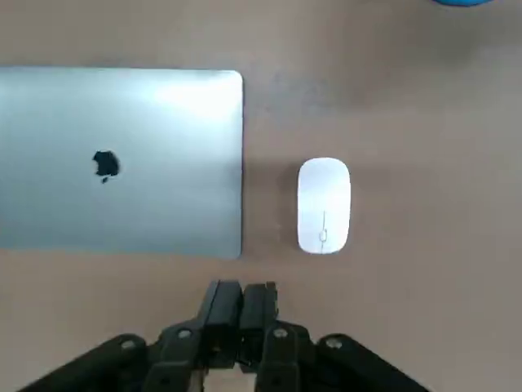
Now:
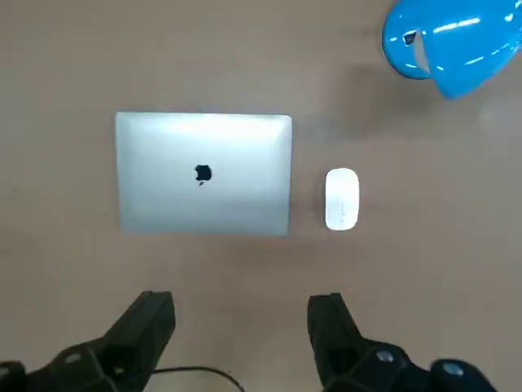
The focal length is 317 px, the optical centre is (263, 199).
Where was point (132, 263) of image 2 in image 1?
[15, 294]
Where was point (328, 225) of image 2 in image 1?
[302, 246]
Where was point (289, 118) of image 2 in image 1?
[239, 75]
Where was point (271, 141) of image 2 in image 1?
[210, 113]
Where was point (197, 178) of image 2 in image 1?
[98, 173]
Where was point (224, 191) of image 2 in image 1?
[141, 192]
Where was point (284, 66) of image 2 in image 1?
out of view
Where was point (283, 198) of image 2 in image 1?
[231, 204]
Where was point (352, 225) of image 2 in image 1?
[339, 247]
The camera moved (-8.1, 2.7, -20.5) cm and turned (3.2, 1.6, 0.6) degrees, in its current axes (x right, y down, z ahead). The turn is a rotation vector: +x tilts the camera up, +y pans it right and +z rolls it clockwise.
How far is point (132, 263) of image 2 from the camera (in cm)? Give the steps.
Match in image 1: (15, 294)
Lens distortion: small
With the camera's turn undone = (15, 294) rotated by (-3.2, -1.6, -0.6) degrees = (-3, 319)
Disparity in x = -3 − 132 = -135 px
Pixels from centre = -3 − 263 = -266 px
Depth = (focal length × move right − pixels from centre × move ahead) ÷ disparity = (317 × (-8.1) − (-266) × (-20.5)) ÷ (-135) = (-2567.7 − 5453) ÷ (-135) = -8020.7 ÷ (-135) = 59.4 cm
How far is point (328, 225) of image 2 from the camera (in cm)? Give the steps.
Match in image 1: (302, 246)
Lens distortion: small
With the camera's turn undone = (302, 246) rotated by (-3.2, -1.6, -0.6) degrees = (294, 264)
Disparity in y = 264 − 225 = 39 px
Pixels from centre = 264 − 199 = 65 px
Depth = (focal length × move down − pixels from centre × move ahead) ÷ disparity = (317 × 2.7 − 65 × (-20.5)) ÷ 39 = (855.9 − (-1332.5)) ÷ 39 = 2188.4 ÷ 39 = 56.1 cm
